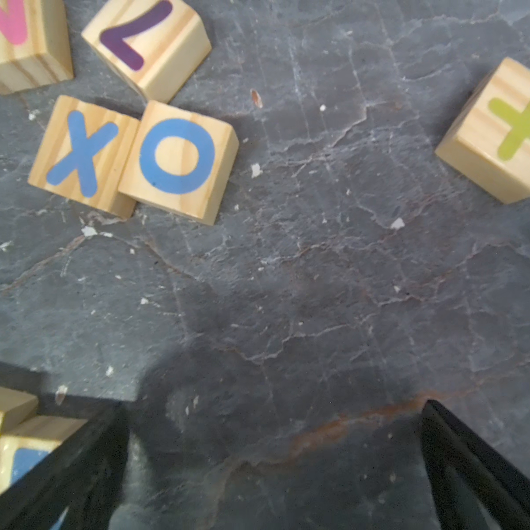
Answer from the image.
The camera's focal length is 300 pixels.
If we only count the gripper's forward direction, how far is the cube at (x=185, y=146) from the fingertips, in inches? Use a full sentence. The approach depth from the fingertips to the cube at (x=185, y=146) is about 1.4 in.
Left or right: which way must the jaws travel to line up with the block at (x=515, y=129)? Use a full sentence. To bring the tool in line with the block at (x=515, y=129), nudge it right.
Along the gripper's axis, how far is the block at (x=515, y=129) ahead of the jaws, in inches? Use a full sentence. Along the gripper's pointing direction, the block at (x=515, y=129) lies ahead of the fingertips by 1.4 in.
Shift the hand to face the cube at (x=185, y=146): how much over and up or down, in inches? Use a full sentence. The end effector points straight at the cube at (x=185, y=146) after shifting 1.2 in to the left and 3.0 in up.
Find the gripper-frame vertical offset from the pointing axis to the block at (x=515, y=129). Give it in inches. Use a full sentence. In the eye-in-hand camera, the up/down gap between the gripper's aim and the block at (x=515, y=129) is 3.1 in up.
